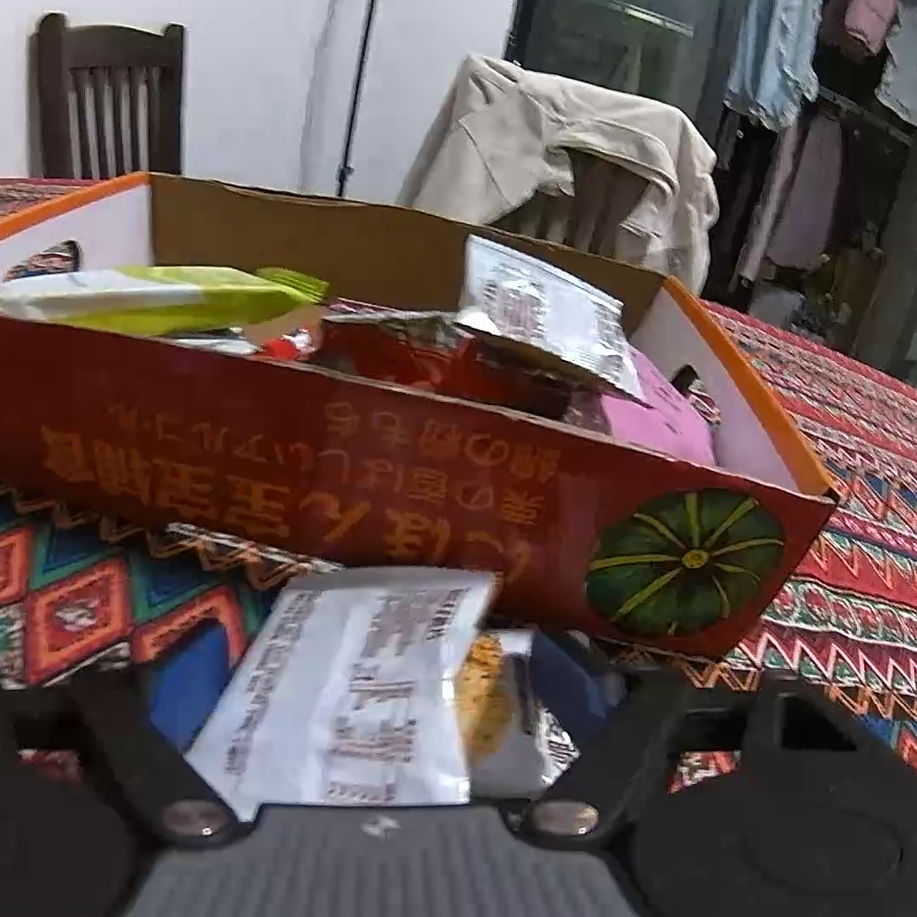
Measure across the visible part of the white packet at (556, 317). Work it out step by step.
Real size ≈ 5.6 cm
Edges: (464, 277), (628, 349)
Size in pixels = √((628 − 464)² + (349 − 277)²) = 179 px
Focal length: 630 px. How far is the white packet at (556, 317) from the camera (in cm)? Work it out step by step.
Depth = focal length × real size ÷ size in pixels = 630 × 5.6 ÷ 179 = 19.7 cm
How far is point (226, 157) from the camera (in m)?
1.277
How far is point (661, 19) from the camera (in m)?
1.433
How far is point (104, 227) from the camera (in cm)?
30.9
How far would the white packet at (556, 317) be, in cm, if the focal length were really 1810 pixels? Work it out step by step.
Depth = focal length × real size ÷ size in pixels = 1810 × 5.6 ÷ 179 = 56.6 cm
